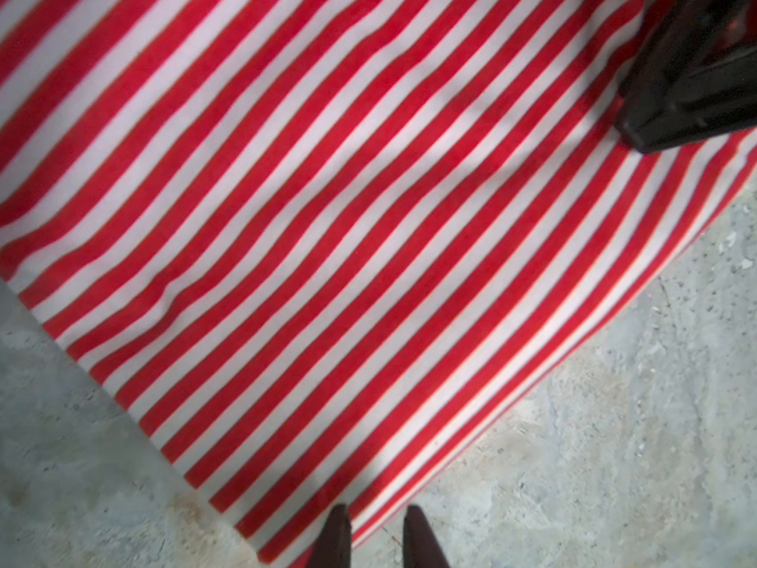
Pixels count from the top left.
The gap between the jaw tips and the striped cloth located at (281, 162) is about 9.0 centimetres.
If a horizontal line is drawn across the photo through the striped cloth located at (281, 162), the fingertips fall below it.
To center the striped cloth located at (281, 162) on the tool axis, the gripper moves 2.7 centimetres to the left and 6.9 centimetres up.
